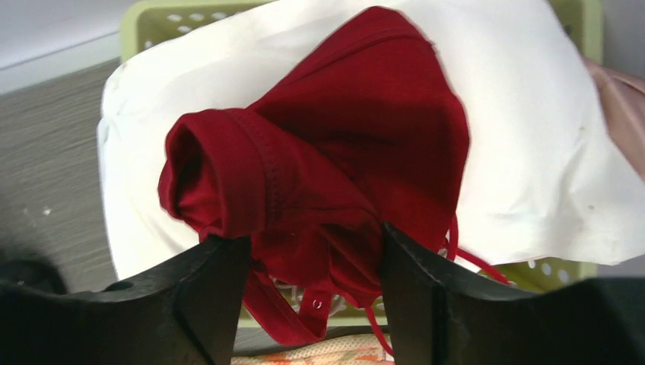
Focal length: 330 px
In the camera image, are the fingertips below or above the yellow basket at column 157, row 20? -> below
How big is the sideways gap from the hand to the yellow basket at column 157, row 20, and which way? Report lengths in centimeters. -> 10.1 cm to the left
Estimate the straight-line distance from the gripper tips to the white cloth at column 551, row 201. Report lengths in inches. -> 4.9 in
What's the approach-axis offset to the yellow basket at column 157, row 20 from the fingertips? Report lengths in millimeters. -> 137 mm
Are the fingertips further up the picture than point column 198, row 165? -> no
